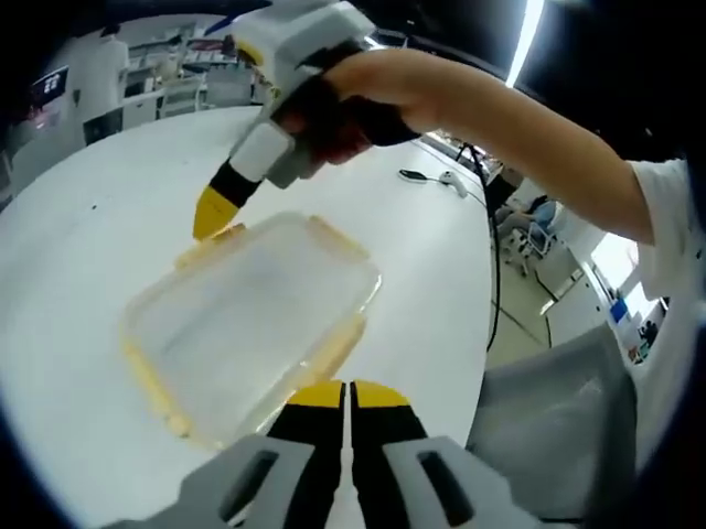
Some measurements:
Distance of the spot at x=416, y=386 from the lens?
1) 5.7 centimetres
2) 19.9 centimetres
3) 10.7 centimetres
2
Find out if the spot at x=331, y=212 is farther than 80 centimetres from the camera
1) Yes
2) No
2
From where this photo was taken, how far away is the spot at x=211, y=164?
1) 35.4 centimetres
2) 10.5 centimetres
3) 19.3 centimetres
1
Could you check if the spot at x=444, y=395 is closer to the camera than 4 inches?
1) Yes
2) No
2
